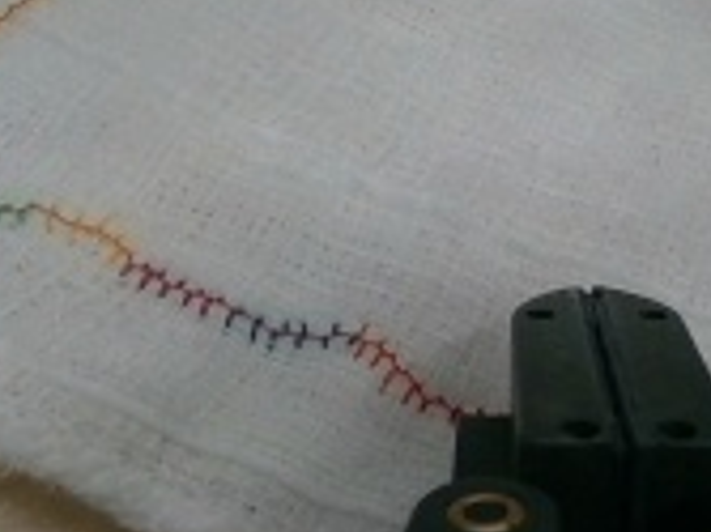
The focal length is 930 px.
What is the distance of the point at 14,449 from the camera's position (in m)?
0.108

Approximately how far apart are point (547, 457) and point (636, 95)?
0.075 meters

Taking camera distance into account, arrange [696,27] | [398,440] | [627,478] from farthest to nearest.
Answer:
[696,27], [398,440], [627,478]

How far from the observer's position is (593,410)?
2.94 inches

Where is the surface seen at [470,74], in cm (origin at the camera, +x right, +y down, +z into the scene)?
(1.6, -2.7, 12.9)

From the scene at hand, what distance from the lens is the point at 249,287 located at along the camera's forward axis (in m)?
0.106

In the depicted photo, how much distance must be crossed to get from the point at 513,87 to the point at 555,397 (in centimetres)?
6.3

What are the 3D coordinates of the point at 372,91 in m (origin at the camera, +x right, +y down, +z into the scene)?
(0.003, -0.023, 0.125)

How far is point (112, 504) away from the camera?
106mm

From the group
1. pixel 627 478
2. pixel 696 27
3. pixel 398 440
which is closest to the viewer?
pixel 627 478

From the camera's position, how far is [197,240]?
0.357 ft

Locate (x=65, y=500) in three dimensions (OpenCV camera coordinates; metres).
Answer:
(-0.032, 0.027, 0.110)

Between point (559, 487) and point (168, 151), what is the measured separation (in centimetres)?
6.8

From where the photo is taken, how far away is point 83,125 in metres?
0.129

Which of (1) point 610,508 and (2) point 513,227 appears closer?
(1) point 610,508

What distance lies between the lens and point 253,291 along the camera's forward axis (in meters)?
0.106

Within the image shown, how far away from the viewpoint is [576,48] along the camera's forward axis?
13.4 cm

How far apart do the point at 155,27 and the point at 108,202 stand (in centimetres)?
3.9

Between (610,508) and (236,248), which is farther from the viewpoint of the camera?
(236,248)

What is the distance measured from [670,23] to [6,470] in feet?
0.363

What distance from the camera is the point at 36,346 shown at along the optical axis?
0.347 feet
